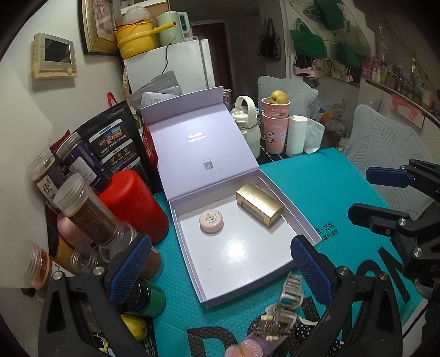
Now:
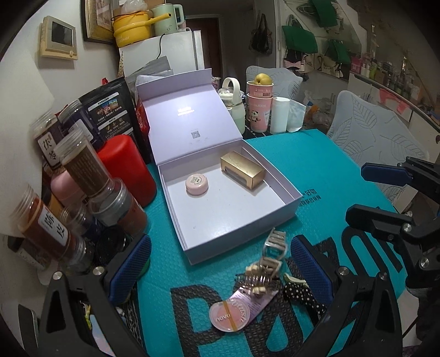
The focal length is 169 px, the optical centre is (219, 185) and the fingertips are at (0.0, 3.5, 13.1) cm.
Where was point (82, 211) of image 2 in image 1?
[94, 256]
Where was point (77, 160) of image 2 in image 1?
[80, 214]
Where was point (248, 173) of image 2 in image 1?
[265, 211]
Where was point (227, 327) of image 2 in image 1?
out of view
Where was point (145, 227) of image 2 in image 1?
[159, 267]
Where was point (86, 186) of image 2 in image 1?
[93, 236]
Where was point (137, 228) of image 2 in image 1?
[151, 270]
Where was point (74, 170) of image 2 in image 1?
[79, 223]
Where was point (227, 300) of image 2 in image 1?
[242, 343]
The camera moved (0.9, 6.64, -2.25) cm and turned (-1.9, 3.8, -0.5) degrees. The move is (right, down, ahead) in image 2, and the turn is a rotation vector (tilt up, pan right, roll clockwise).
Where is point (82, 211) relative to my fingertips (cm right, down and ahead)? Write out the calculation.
Match in image 1: (94, 256)
Lens distortion: too large to triangulate
Depth: about 21.5 cm
Right of the camera: about -23.1 cm
Down from the camera: about 4.3 cm
From the fingertips = (right, down, depth) - fingertips = (-23.1, 4.3, 21.5) - (0.0, 3.5, 13.1) = (-23.1, 0.8, 8.4) cm
Is that point where the fingertips would close? no
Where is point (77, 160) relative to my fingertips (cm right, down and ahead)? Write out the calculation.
Match in image 1: (80, 214)
Lens distortion: too large to triangulate
Depth: about 17.6 cm
Right of the camera: about -20.3 cm
Down from the camera: about -3.6 cm
From the fingertips = (right, down, depth) - fingertips = (-20.3, -3.6, 17.6) - (0.0, 3.5, 13.1) = (-20.3, -7.1, 4.5) cm
Is that point where the fingertips would close? no
